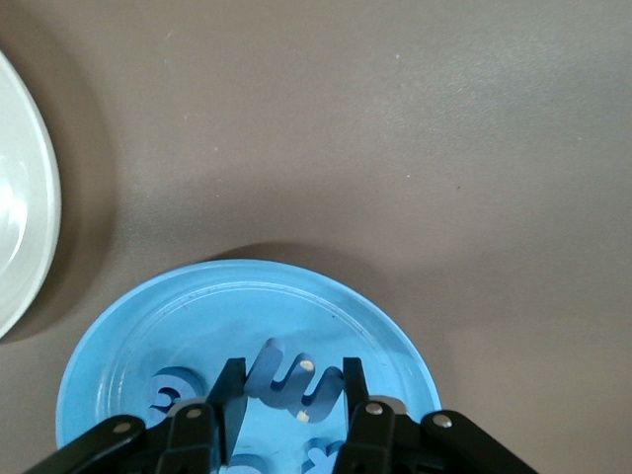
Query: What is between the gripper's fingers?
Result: A blue wavy letter-like piece
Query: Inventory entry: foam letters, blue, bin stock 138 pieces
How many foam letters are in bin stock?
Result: There are 138 pieces in bin stock.
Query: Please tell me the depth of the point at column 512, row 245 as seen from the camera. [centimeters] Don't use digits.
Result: twenty centimetres
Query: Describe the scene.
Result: Black gripper fingers reach over a round light blue plate holding several blue character-shaped pieces. Part of a white round dish shows at the left edge. Both rest on a plain greyish-brown surface.
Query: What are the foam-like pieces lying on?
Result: A round light blue plate
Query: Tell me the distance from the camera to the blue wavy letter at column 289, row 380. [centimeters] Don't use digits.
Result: fifteen centimetres
